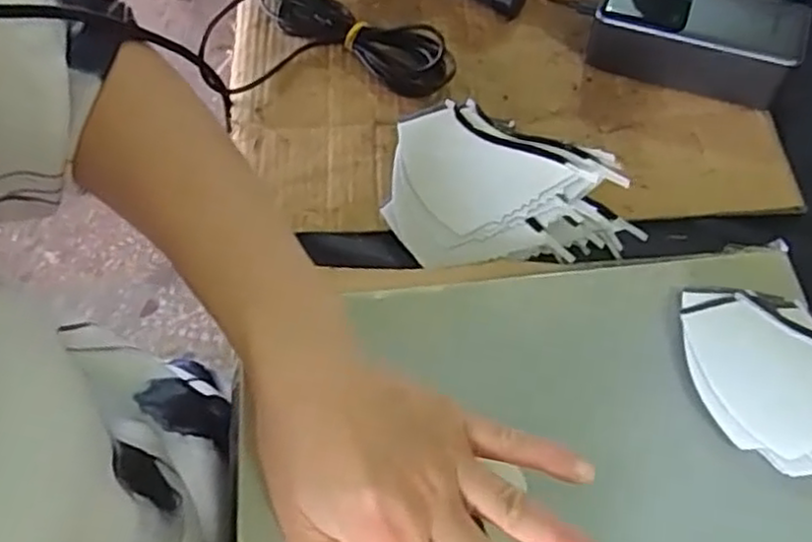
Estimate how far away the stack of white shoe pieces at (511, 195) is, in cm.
41.6
